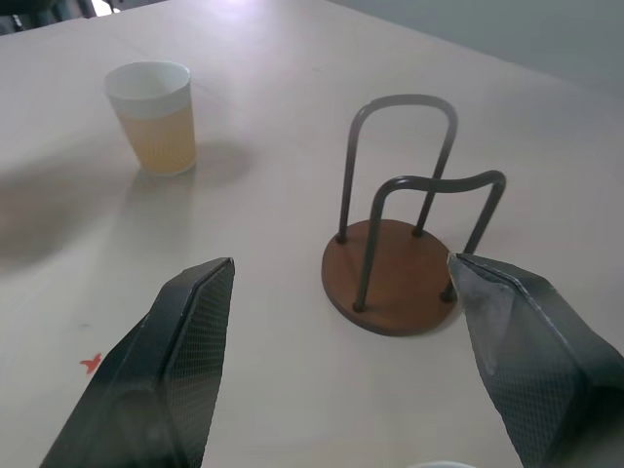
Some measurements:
the point at (x=320, y=318) camera distance: 266 mm.
depth of the point at (x=542, y=434): 66 mm.
d(the point at (x=560, y=389), the point at (x=542, y=434)): 10 mm.
camera-to-point at (x=107, y=204) distance: 341 mm.
